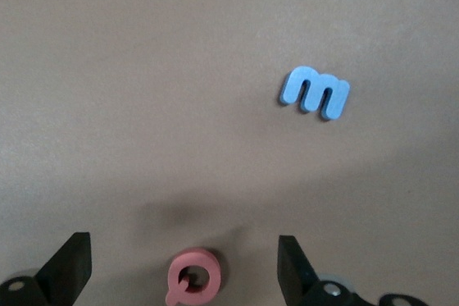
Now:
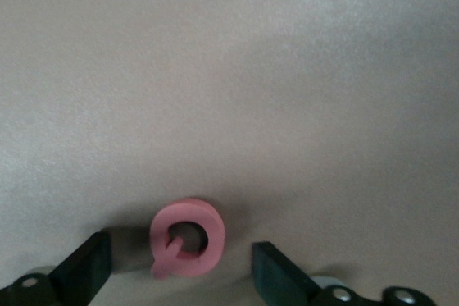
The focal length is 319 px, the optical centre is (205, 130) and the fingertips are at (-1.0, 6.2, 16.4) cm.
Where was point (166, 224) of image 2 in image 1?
[180, 267]
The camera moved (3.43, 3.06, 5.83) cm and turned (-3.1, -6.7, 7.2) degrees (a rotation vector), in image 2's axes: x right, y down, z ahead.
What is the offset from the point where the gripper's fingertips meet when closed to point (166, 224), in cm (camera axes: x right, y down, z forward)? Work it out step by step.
Match in image 1: (180, 267)
Lens distortion: small
Corrected for the turn = (180, 267) rotated by (3.1, 6.7, -7.2) degrees = (233, 247)
Shift in x = 233 - 166 = 67 px
Pixels from centre = 233 - 205 = 28 px
Depth = (focal length * move right - pixels from centre * move ahead) / shift = (319 * 3.43 - 28 * 5.83) / 67 = (1094.17 - 163.24) / 67 = 930.93 / 67 = 13.9 cm
Right of the camera = (x - centre x) * depth / focal length = (166 - 205) * 13.9 / 319 = -1.7 cm
Down from the camera = (y - centre y) * depth / focal length = (224 - 130) * 13.9 / 319 = 4.1 cm
Offset = (right, down, depth) - fingertips = (-1.7, 4.1, 13.9) - (-1.0, 6.2, 16.4) = (-0.7, -2.1, -2.5) cm
Would closing now pinch that exact spot? no
